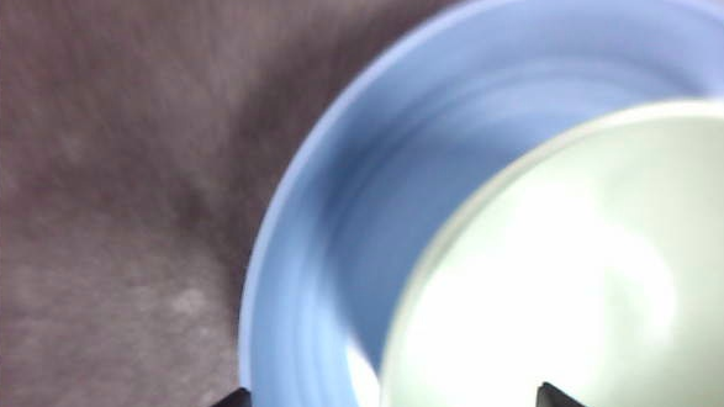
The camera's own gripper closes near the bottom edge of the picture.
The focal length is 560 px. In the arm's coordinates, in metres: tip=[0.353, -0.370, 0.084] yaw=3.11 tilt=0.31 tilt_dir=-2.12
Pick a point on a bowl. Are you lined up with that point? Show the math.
Bowl: pixel (611, 341)
Spot straight below the gripper: (395, 391)
Offset right in the image ≈ 0.083 m
Offset up in the image ≈ -0.002 m
Image right, in the arm's axes = (cos(yaw), sin(yaw)) = (cos(3.11), sin(3.11)) = (-1.000, 0.032)
Image up, in the arm's axes = (-sin(yaw), cos(yaw)) = (-0.032, -1.000)
Move = offset right × image right + offset up × image up = 0.083 × (-1.000, 0.032) + (-0.002) × (-0.032, -1.000) = (-0.083, 0.005) m
Target = tip + move = (0.353, -0.370) + (-0.083, 0.005) = (0.270, -0.365) m
Distance to move = √((-0.083)² + 0.005²) = 0.083 m
Lined up (within 0.02 m)? 0.083 ≥ 0.02, so no
